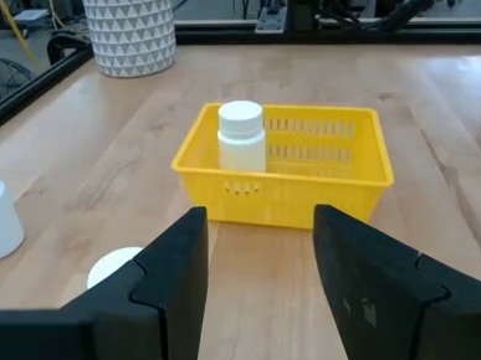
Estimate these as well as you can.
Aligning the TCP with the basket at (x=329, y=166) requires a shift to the right.
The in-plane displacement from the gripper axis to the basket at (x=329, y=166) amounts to 8.9 cm to the right and 8.7 cm down.
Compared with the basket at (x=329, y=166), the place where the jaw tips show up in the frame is lower.
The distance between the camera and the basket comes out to 37.0 cm.
